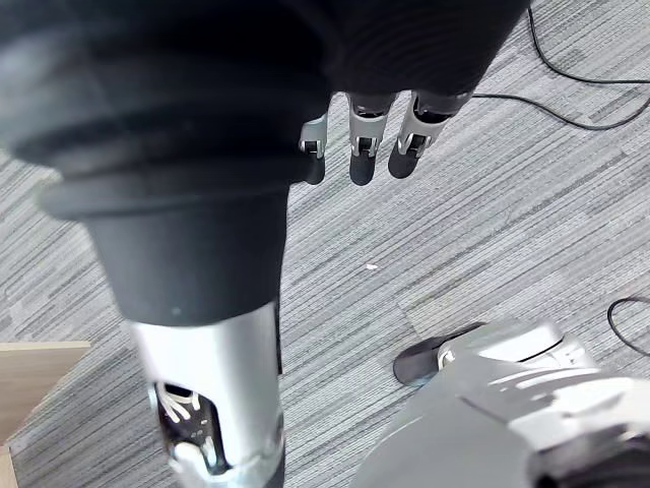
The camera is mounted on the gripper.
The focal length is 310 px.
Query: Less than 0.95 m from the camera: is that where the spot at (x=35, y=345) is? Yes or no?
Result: Yes.
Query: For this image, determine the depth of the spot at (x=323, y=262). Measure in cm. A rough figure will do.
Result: 63 cm.
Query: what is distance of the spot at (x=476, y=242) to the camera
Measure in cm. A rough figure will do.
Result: 55 cm.
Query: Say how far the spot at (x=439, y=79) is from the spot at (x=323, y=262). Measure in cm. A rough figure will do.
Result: 55 cm.
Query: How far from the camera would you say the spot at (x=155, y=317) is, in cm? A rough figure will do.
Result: 5 cm.
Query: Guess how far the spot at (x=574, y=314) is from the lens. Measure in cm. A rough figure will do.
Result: 50 cm.
